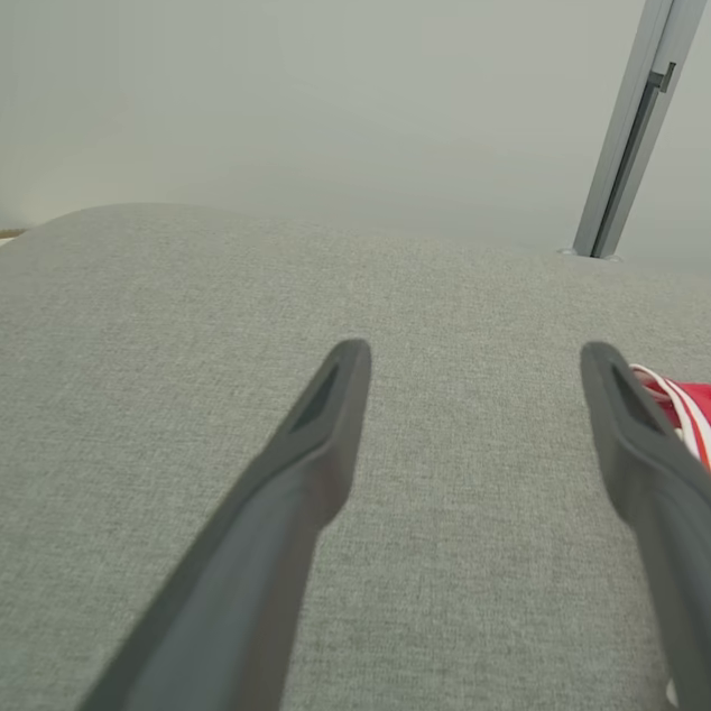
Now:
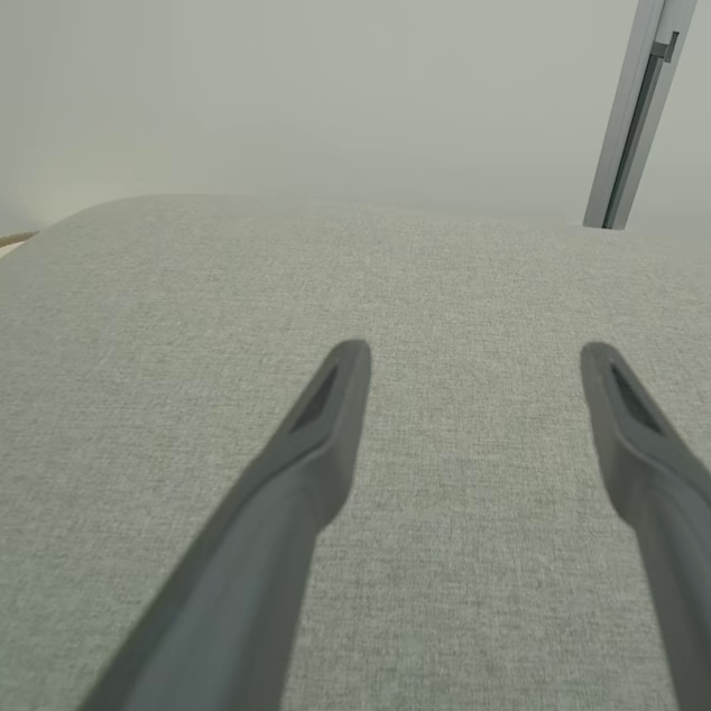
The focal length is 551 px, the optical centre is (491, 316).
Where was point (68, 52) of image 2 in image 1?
[58, 50]
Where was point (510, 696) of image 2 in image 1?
out of view
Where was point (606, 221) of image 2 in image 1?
[595, 245]
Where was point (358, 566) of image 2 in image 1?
[320, 626]
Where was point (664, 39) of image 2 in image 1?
[661, 69]
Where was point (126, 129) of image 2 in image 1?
[113, 131]
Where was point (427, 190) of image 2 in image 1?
[418, 206]
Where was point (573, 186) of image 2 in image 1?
[564, 210]
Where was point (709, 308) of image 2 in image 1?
[695, 350]
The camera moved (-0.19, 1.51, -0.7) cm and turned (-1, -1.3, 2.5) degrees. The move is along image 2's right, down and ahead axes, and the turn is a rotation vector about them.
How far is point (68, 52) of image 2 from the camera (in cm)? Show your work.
Same point in image 1: (58, 50)
Lens distortion: too large to triangulate
Depth ≈ 66.5 cm
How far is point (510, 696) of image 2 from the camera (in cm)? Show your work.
Same point in image 1: out of view, so can't triangulate
Depth ≈ 17.1 cm
